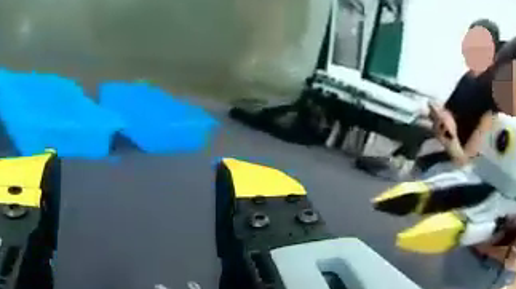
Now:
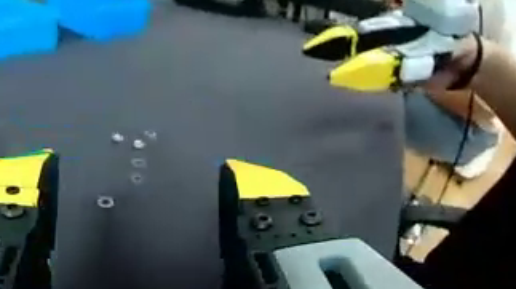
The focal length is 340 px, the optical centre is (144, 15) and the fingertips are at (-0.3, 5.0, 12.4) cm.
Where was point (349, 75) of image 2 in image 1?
[415, 238]
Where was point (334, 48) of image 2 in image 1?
[402, 203]
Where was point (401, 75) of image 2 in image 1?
[462, 239]
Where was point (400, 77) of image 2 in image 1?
[460, 240]
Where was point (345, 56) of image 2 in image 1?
[411, 212]
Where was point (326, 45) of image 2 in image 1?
[396, 200]
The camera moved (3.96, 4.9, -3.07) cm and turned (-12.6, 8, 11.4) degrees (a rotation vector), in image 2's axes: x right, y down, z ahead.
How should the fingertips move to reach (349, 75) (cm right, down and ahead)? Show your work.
In image 1: (415, 238)
Lens distortion: too large to triangulate
Depth ≈ 22.1 cm
Right of the camera ≈ 15.5 cm
Down from the camera ≈ 4.6 cm
Offset = (right, down, depth) − fingertips = (15.5, 4.6, 22.1) − (-0.3, 5.0, 12.4) = (15.8, -0.4, 9.7) cm
Would closing now pinch that exact spot? no
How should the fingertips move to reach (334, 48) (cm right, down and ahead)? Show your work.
In image 1: (402, 203)
Lens distortion: too large to triangulate
Depth ≈ 28.1 cm
Right of the camera ≈ 17.7 cm
Down from the camera ≈ 3.1 cm
Offset = (right, down, depth) − fingertips = (17.7, 3.1, 28.1) − (-0.3, 5.0, 12.4) = (18.0, -1.9, 15.7) cm
Would closing now pinch that exact spot? no
